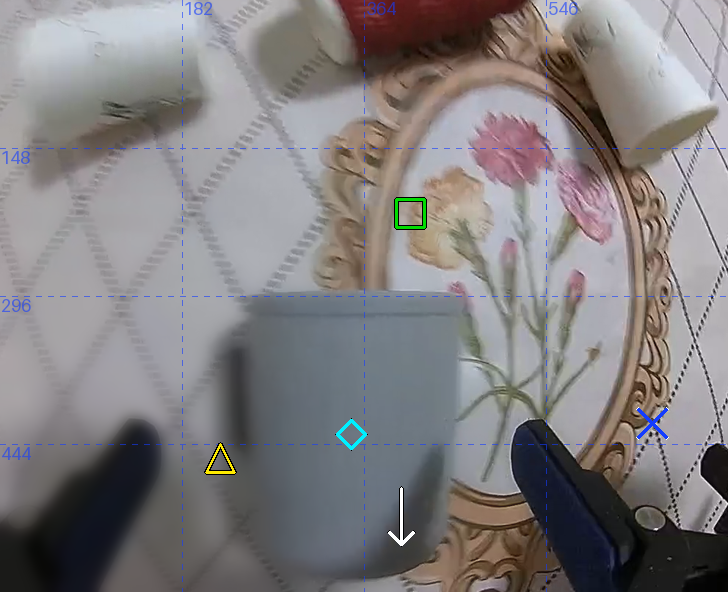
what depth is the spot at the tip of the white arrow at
Somewhere near 13.9 centimeters.
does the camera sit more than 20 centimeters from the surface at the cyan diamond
No
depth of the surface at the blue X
The camera is 22.7 centimeters from the surface at the blue X.
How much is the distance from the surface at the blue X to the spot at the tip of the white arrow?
It comes to 18.7 centimeters.
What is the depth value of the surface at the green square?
It's about 22.2 centimeters away.
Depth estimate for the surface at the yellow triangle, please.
Approximately 20.5 centimeters.
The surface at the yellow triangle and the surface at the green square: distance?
That's roughly 15.5 centimeters.
